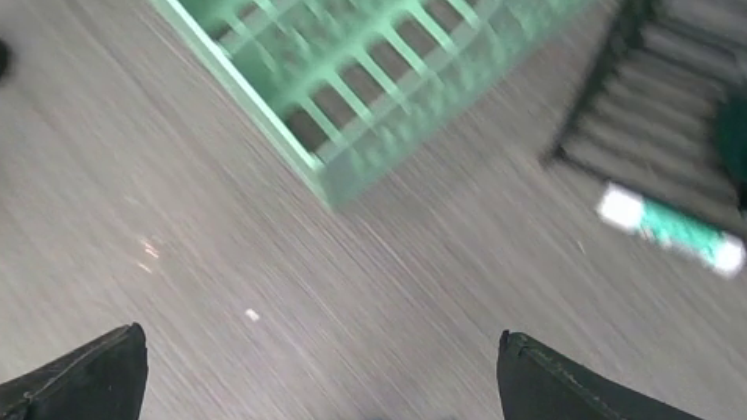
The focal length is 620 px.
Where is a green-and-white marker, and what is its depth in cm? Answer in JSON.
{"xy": [631, 213], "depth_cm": 35.2}
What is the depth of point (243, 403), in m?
0.378
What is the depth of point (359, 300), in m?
0.380
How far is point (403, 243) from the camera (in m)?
0.382
